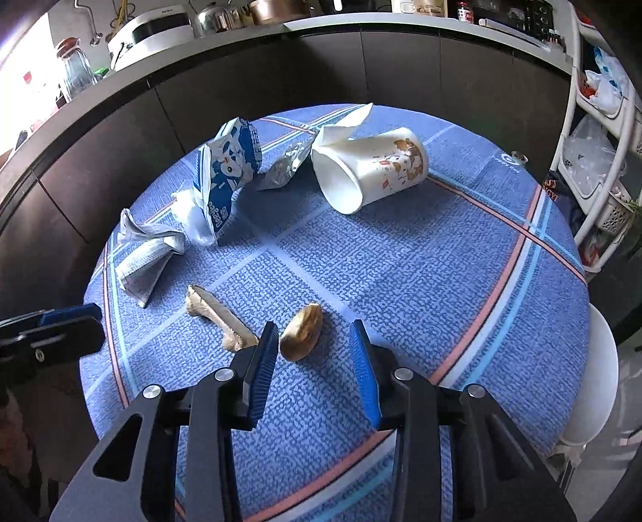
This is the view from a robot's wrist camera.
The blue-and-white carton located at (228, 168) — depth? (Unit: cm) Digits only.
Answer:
19.4
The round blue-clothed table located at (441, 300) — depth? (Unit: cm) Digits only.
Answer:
14.0
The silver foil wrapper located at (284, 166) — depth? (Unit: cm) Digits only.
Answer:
23.4
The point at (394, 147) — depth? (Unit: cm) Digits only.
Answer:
17.0
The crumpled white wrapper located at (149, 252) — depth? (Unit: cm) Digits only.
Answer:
18.1
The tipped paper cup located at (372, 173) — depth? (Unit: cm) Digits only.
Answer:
15.3
